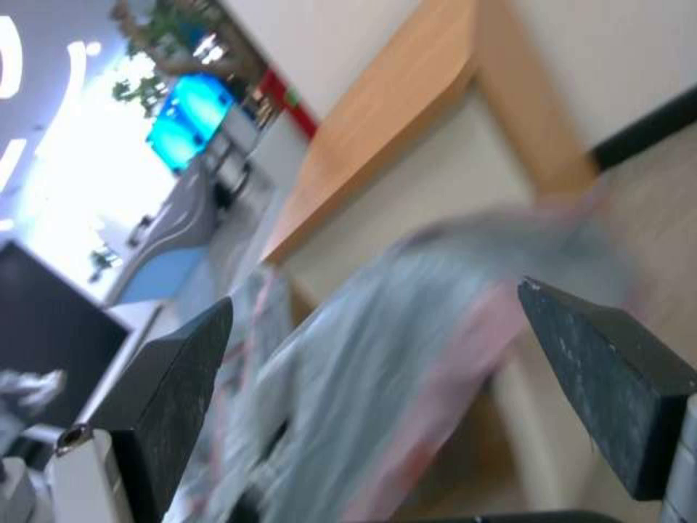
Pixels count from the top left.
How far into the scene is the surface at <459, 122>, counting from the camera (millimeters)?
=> 375 mm
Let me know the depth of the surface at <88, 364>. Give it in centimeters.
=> 538.5 cm
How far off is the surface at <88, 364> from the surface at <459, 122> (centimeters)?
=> 659.8 cm
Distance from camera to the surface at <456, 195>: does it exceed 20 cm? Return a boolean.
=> True
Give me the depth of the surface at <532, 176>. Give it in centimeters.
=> 39.3 cm
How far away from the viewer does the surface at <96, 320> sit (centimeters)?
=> 558.4 cm
